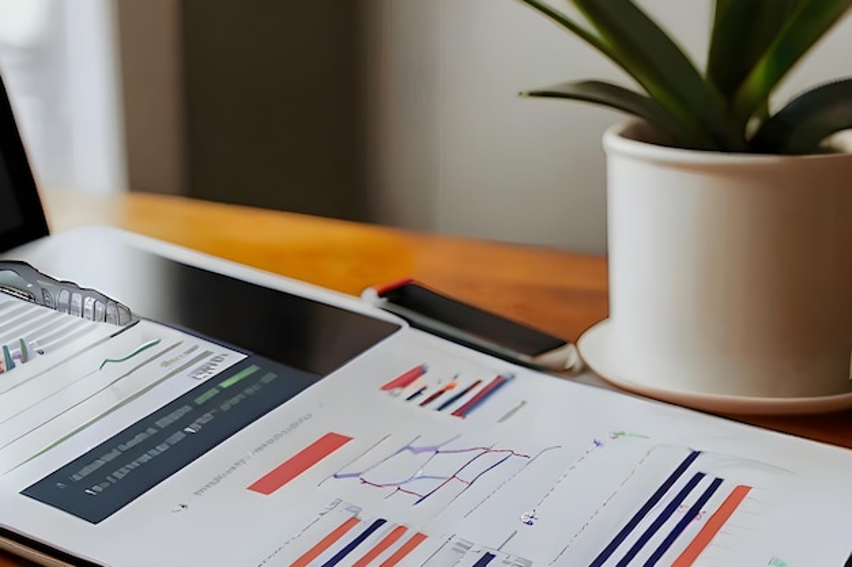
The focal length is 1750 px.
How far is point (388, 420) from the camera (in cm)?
85.0
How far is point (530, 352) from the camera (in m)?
0.933
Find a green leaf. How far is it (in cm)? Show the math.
Position in the image: (624, 105)
Endpoints: (521, 93), (712, 142)
Size in the image = √((712 − 521)² + (142 − 93)²) = 197 px
Real size ≈ 9.9 cm
Depth = focal length × real size / size in the image = 1750 × 9.9 / 197 = 87.9 cm
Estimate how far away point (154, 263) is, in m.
0.998
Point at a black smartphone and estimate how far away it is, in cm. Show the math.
Position in the image: (472, 325)
Endpoints: (366, 290), (579, 363)
Size in the image = √((579 − 366)² + (363 − 290)²) = 225 px
Real size ≈ 12.3 cm
Depth = focal length × real size / size in the image = 1750 × 12.3 / 225 = 95.7 cm
